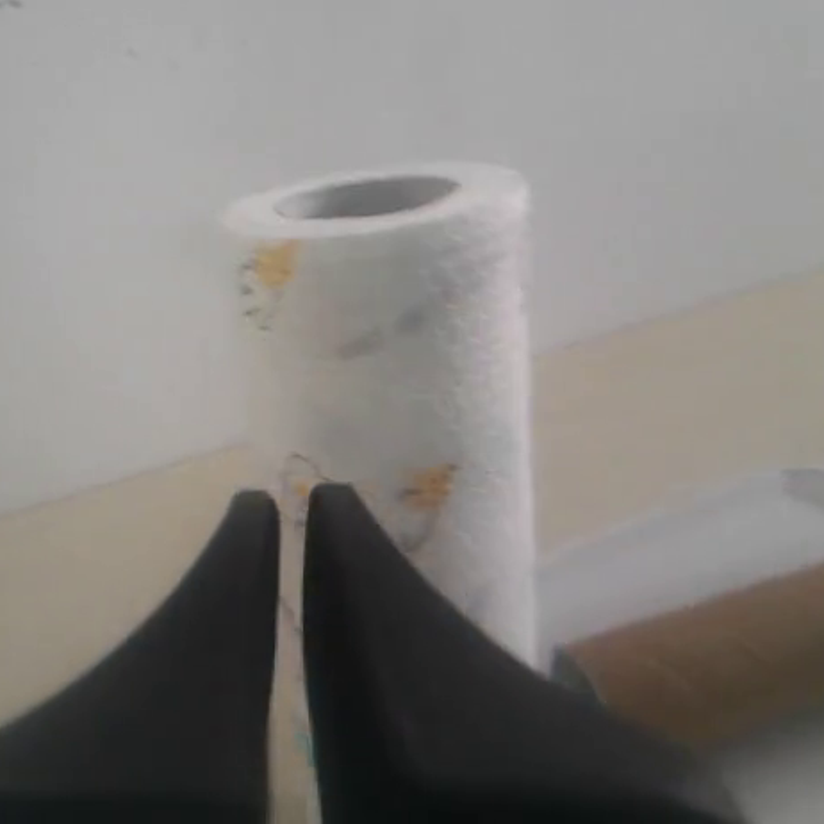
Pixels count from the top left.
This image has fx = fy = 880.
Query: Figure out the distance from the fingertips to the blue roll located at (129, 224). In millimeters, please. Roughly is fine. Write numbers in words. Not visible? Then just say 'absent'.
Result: absent
Query: whats the distance gripper tips -> the roll located at (402, 398)
In millimeters, please. Roughly is fine. Write numbers in words. Not visible? Then just say 'absent'.
Result: One hundred millimetres
